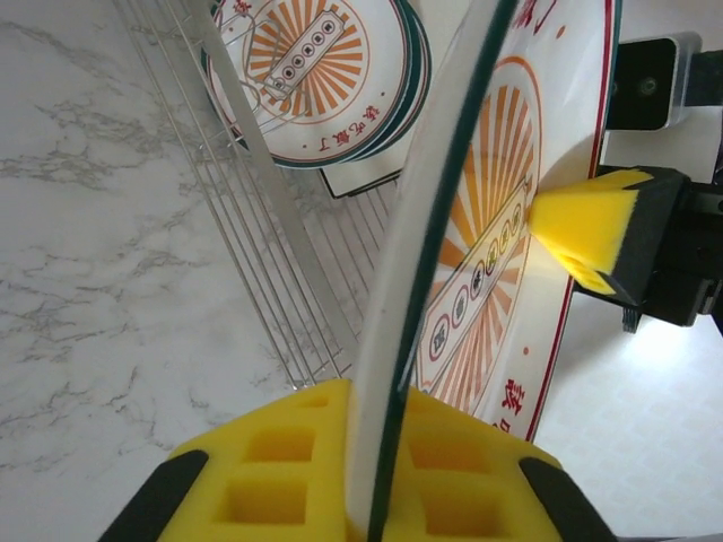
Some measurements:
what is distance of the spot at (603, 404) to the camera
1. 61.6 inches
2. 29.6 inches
2
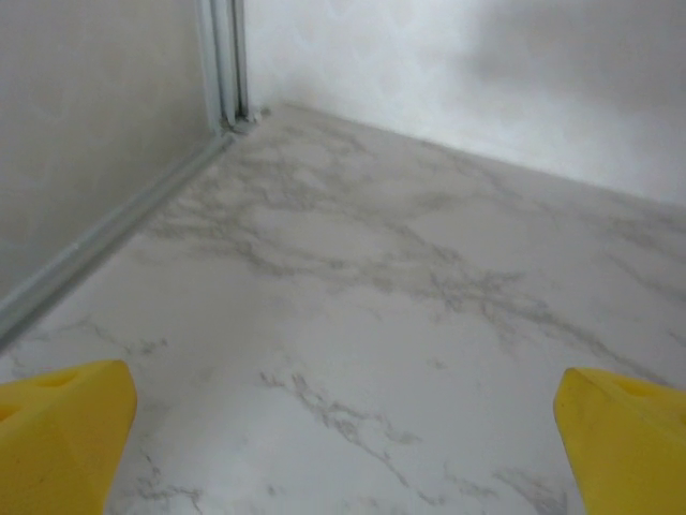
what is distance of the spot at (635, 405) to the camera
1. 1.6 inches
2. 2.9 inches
2
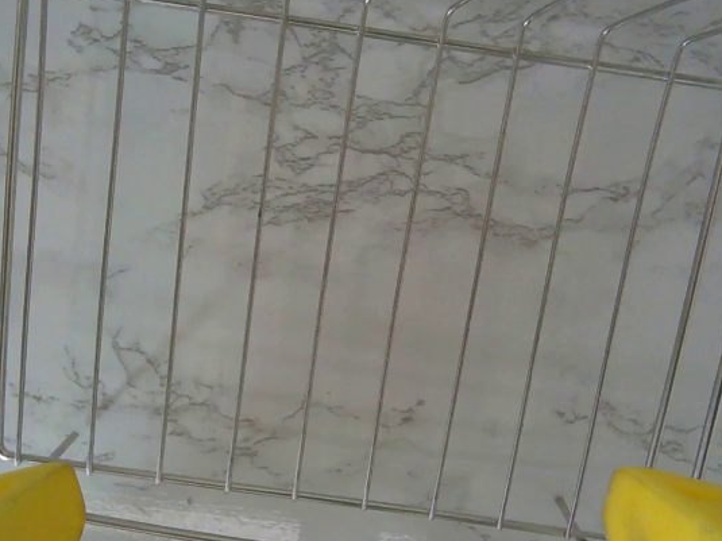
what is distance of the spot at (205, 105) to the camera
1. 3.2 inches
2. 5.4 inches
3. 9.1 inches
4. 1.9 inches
3
